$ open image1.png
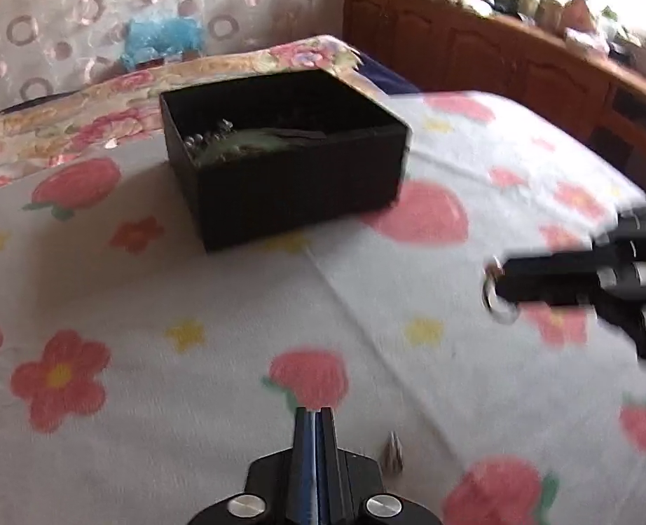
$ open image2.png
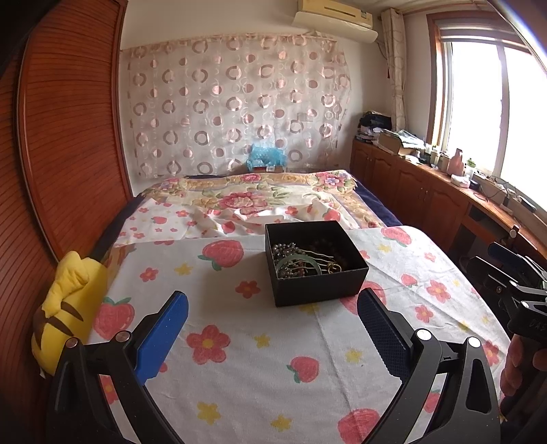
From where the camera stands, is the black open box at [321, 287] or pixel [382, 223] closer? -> black open box at [321, 287]
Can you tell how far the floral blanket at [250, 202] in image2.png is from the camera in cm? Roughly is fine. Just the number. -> 116
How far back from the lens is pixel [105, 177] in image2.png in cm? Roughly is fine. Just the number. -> 81
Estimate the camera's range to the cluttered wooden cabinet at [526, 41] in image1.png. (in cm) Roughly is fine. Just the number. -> 125
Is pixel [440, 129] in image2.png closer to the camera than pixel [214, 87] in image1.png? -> No
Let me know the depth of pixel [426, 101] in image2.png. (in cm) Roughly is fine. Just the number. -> 130
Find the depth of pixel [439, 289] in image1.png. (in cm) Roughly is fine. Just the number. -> 23
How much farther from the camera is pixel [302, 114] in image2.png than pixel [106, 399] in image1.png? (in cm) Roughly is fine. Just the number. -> 169
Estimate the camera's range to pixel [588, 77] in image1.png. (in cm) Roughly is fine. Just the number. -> 109
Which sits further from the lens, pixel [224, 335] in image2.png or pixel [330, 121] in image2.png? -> pixel [330, 121] in image2.png
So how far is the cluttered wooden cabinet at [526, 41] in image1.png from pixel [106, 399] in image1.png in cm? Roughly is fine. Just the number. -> 159
